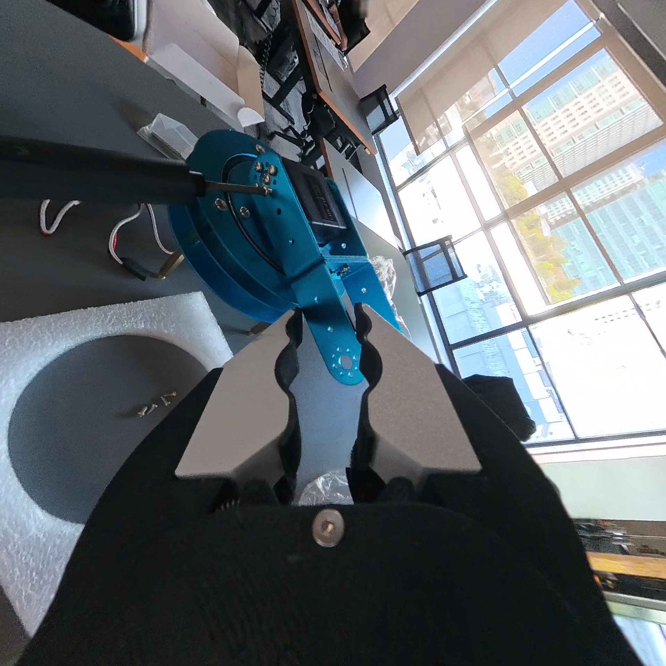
The distance from the camera to the spot at (324, 94) is 193 cm.
Seen from the camera, the white foam block at pixel (108, 317) lies at a depth of 14 cm.
In this image, the depth of the blue metal bracket at pixel (281, 234) is roughly 14 cm.
Looking through the camera, the spot at (456, 109) is about 358 cm away.
The depth of the black servo at pixel (317, 202) is 16 cm.
In this image, the depth of the spot at (606, 534) is roughly 339 cm.
In camera coordinates, the small screw at pixel (267, 190) has a depth of 14 cm.
